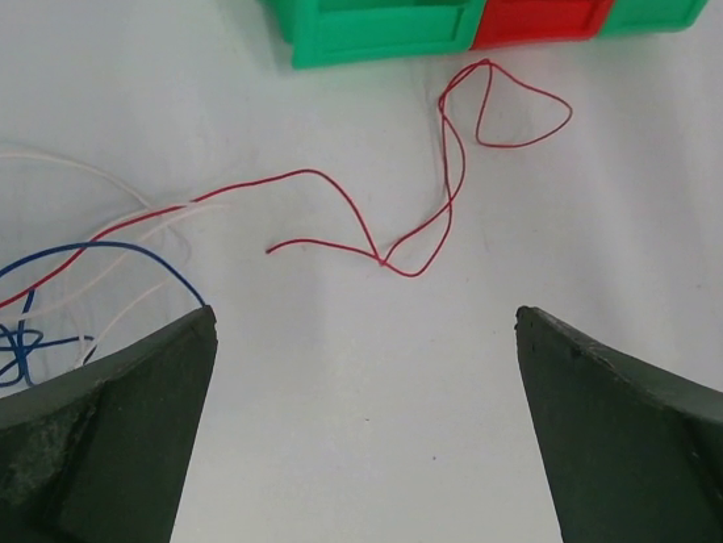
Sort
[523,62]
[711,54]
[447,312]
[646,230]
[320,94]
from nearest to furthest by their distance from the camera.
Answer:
[320,94] → [447,312] → [523,62] → [646,230] → [711,54]

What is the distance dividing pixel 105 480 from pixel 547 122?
0.373m

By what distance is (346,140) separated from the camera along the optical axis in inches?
12.01

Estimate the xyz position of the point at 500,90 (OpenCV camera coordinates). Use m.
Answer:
(0.101, -0.132, 0.358)

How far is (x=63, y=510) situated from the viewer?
7.5cm

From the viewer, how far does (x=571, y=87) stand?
38.7 centimetres

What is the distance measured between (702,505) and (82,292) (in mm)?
250

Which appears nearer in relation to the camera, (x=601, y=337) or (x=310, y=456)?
(x=310, y=456)

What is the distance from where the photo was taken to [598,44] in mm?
404

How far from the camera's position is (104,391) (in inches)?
3.41

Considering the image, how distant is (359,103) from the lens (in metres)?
0.311

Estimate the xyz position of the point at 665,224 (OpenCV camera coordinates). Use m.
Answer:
(0.261, -0.041, 0.422)

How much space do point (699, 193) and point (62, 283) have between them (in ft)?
1.640

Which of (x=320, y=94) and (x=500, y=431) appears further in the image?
(x=500, y=431)

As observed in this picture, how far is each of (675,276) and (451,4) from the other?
0.296m

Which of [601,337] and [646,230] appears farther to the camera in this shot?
[646,230]

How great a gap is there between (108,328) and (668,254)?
16.72 inches

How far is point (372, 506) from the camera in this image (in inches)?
11.54

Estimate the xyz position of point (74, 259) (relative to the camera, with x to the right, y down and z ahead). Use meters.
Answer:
(-0.137, -0.006, 0.239)

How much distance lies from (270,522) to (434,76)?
0.290 m

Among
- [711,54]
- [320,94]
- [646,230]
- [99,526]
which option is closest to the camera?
[99,526]

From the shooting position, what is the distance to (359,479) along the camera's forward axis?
29.1cm

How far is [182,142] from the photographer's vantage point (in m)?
0.264
